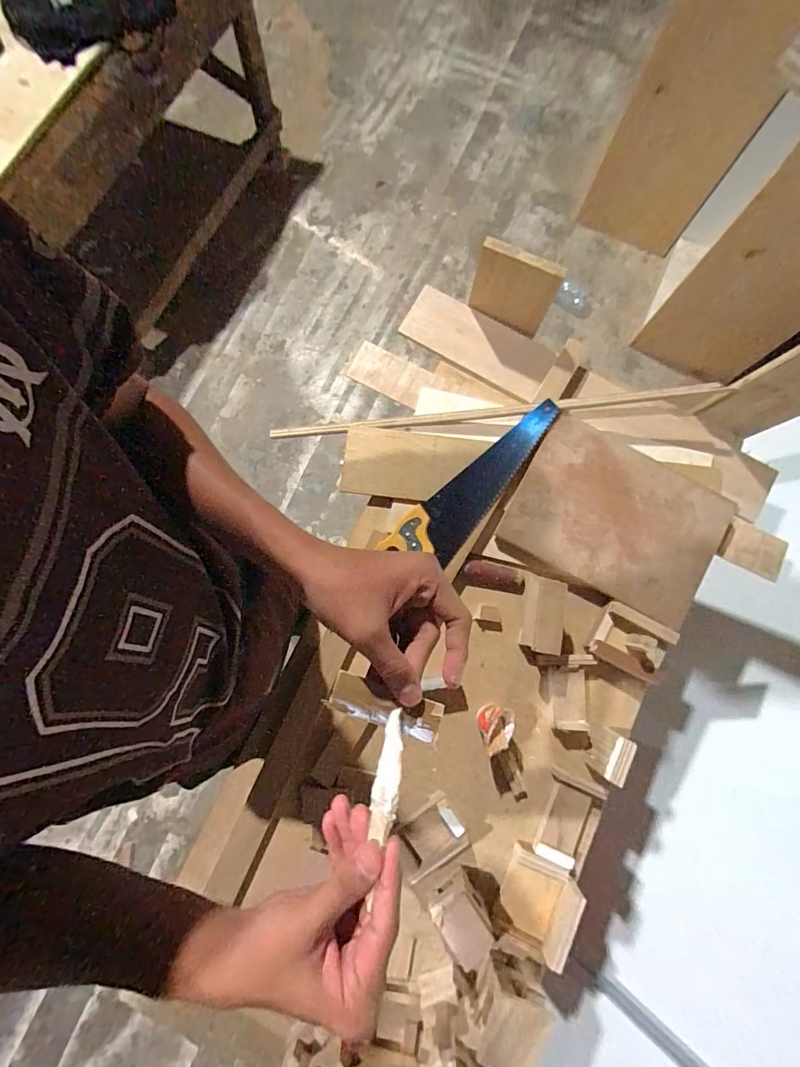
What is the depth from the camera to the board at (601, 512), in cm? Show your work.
Edge pixels: (523, 475), (709, 566)
Real size across the view ≈ 33.3 cm
Size in the image = √((709 − 523)² + (566 − 475)²) = 207 px
Focal length ≈ 430 px
Distance from the camera = focal length × real size ÷ size in the image = 430 × 33.3 ÷ 207 = 69.2 cm
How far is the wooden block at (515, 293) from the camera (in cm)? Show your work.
Edge pixels: (477, 260), (554, 299)
Real size across the view ≈ 13.6 cm
Size in the image = √((554 − 477)² + (299 − 260)²) = 86 px
Distance from the camera = focal length × real size ÷ size in the image = 430 × 13.6 ÷ 86 = 68.0 cm
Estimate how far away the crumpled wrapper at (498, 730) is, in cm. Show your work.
Edge pixels: (491, 704), (491, 757)
Real size across the view ≈ 7.9 cm
Size in the image = 757 − 704 = 53 px
Distance from the camera = focal length × real size ÷ size in the image = 430 × 7.9 ÷ 53 = 64.1 cm
